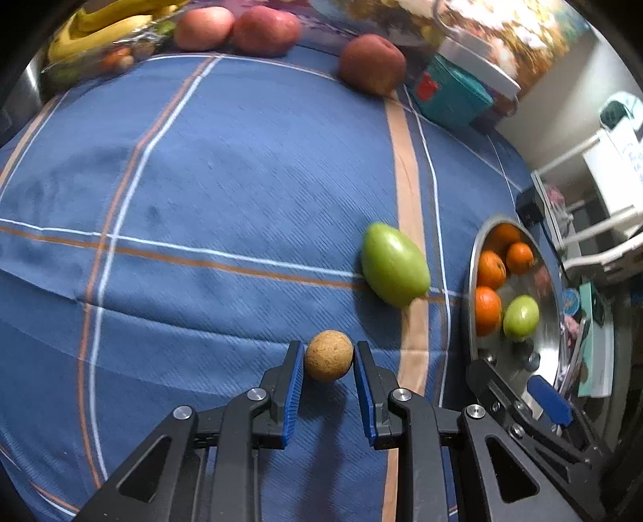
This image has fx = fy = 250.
Query: If the camera's axes are x right, y down, z forward, what are the coordinates of the green apple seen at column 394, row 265 relative to the camera, in inches?
Result: (1.5, -0.4, 5.2)
